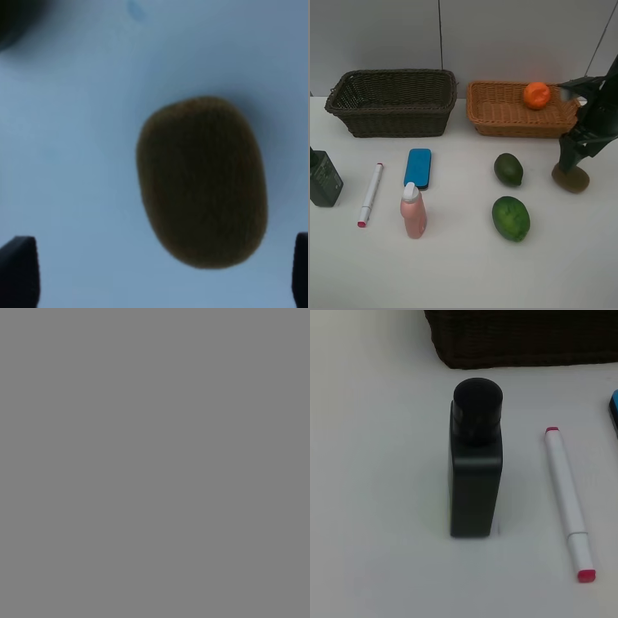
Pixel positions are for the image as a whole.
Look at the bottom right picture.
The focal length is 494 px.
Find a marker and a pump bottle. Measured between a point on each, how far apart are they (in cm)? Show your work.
Marker: at (568, 501), depth ≈ 42.2 cm
Pump bottle: at (475, 467), depth ≈ 33.2 cm
Offset across the image ≈ 8.8 cm
Depth offset = 42.2 - 33.2 = 9.0 cm
Total distance = √(offset across the image² + depth offset²) = √(8.8² + 9.0²) = 12.6 cm
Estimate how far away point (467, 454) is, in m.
0.332
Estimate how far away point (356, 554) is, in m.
0.402
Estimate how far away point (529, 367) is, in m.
0.536
